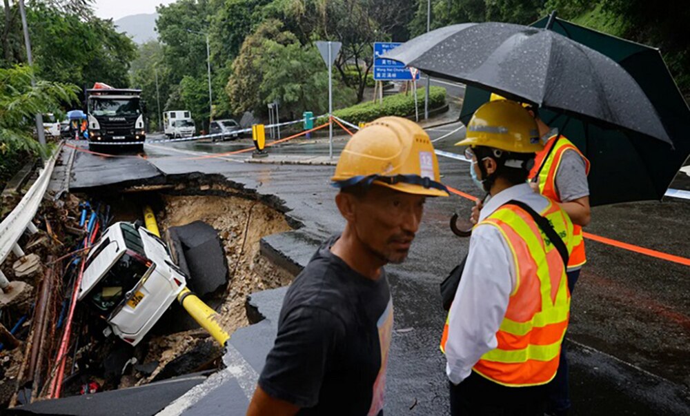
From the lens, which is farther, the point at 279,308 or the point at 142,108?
the point at 142,108

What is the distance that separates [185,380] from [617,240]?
5.25m

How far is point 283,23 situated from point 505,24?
3194 centimetres

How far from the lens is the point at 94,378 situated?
6707 mm

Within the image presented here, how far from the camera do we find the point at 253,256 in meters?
8.65

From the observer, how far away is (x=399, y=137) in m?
1.22

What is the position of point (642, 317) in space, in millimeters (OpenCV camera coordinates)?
(2566, 946, 3824)

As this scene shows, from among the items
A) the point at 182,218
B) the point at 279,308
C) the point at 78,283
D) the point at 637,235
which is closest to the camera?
the point at 279,308

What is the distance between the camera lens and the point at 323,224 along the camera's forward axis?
6625mm

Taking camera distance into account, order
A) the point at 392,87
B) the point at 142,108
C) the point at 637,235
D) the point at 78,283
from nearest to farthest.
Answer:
the point at 637,235 < the point at 78,283 < the point at 142,108 < the point at 392,87

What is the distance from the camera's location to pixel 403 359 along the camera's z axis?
10.6 feet

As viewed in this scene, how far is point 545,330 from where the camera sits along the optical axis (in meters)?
1.79

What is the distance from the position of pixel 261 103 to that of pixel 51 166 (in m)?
21.9

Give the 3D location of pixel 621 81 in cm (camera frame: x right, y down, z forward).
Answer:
(124, -57, 199)

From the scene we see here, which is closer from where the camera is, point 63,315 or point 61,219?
point 63,315

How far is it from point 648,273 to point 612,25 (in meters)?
17.1

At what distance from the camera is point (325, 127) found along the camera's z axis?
29.2m

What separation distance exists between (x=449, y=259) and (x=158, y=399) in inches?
131

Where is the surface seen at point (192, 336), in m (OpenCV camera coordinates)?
(-2.54, 2.14, 7.39)

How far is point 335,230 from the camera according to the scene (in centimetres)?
627

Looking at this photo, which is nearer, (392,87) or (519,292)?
(519,292)

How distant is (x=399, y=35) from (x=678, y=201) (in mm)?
47848

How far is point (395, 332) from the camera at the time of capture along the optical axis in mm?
3588
